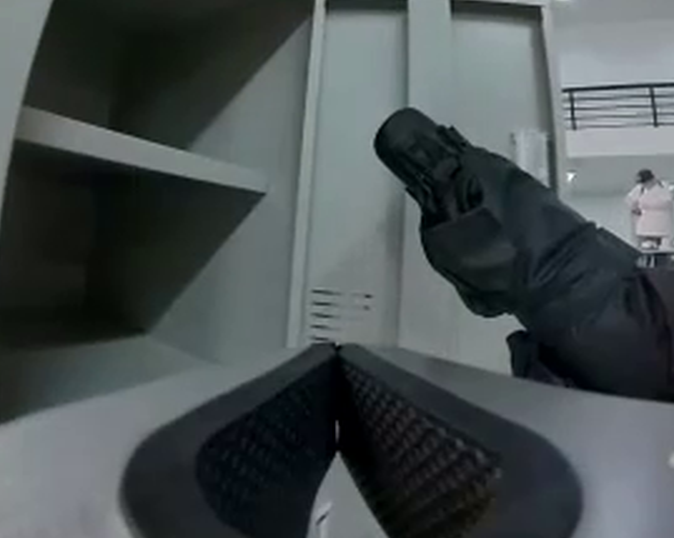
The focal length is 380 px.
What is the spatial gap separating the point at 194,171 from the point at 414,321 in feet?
0.768

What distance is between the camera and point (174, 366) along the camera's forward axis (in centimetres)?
41.5

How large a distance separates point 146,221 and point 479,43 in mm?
470

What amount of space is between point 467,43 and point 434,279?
0.798ft

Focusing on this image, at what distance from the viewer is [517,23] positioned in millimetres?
322

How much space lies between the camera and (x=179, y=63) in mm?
454

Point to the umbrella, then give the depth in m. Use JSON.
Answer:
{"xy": [590, 276], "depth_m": 0.155}

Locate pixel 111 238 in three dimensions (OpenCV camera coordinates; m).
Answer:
(-0.336, -0.032, 0.521)

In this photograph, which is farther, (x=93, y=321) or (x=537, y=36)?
(x=93, y=321)

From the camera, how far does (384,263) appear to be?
0.356 metres

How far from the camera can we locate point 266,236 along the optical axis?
1.293 ft

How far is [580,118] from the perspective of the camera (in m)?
4.846

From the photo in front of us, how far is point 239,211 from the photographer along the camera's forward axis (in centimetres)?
40.8

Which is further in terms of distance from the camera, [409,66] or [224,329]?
[224,329]

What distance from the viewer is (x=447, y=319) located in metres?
0.345

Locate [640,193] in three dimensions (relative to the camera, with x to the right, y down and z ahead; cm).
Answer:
(356.9, -68.6, 371.1)

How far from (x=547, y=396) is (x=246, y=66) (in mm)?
444

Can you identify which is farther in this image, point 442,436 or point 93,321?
point 93,321
